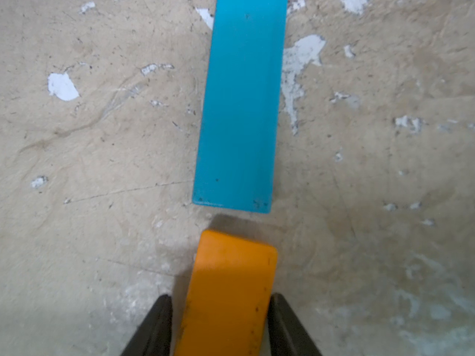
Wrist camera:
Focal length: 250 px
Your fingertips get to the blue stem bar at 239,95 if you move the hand 0.8 centimeters right, 6.8 centimeters up and 3.5 centimeters forward.
